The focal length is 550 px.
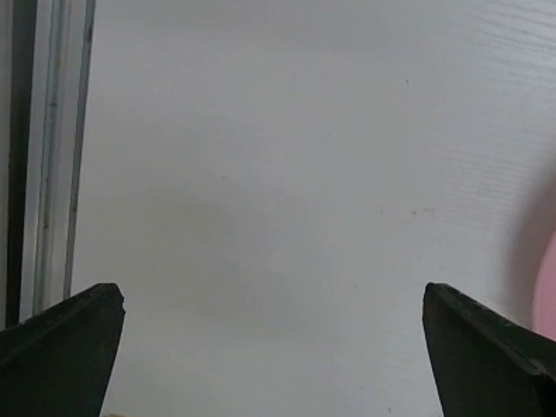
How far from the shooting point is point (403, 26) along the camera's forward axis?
28.7 centimetres

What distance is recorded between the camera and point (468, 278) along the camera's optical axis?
308 millimetres

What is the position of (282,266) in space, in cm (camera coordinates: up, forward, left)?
(-3.5, 32.6, -0.3)

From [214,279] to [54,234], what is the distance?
0.393 ft

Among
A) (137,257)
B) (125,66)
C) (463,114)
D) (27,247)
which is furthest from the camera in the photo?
(27,247)

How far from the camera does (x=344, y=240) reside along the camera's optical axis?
31.6 centimetres

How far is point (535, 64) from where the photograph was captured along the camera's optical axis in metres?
0.279

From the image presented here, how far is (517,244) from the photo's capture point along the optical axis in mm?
299

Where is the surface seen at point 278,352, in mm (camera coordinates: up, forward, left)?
(-89, 337, 0)

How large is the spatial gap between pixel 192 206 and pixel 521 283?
0.194 metres

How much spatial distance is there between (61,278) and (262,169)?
161mm

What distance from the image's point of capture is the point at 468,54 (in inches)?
11.19

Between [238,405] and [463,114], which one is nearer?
[463,114]

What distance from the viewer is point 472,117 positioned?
0.952 ft

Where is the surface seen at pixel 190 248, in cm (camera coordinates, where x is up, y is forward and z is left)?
(-2.4, 33.3, 5.3)

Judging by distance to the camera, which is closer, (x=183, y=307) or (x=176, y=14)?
(x=176, y=14)

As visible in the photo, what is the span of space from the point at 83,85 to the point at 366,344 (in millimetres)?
227

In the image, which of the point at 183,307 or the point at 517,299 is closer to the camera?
the point at 517,299

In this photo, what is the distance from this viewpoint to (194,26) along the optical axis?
12.05 inches

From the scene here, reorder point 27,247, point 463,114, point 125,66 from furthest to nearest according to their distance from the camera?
point 27,247
point 125,66
point 463,114

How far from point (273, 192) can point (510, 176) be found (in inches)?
5.09

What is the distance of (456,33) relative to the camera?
28.3cm

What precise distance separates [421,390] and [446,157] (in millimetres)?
141
